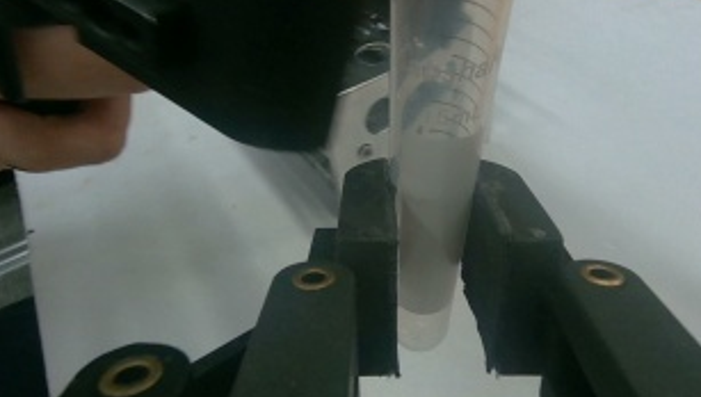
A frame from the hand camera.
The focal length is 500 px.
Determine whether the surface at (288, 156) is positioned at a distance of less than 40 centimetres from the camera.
yes

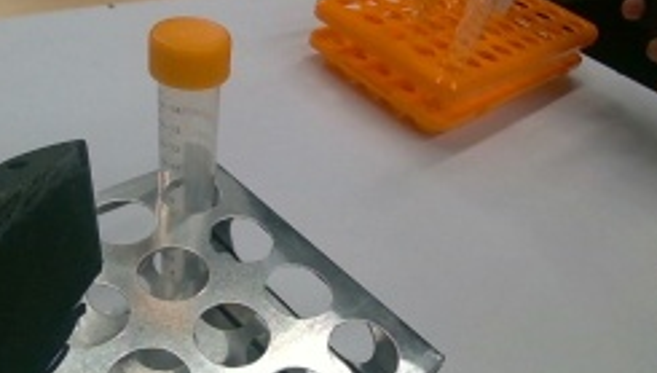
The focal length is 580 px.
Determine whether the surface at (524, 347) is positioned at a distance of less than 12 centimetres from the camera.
no

